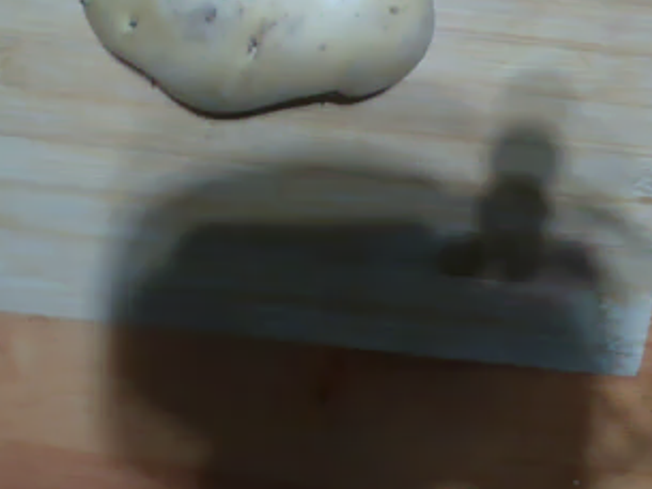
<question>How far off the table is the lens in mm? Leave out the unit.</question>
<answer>399</answer>
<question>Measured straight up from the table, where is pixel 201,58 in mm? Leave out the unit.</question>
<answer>67</answer>
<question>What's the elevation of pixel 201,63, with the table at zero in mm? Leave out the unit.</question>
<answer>66</answer>
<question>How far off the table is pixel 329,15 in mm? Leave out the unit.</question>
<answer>69</answer>
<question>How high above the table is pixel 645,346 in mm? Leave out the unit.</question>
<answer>0</answer>
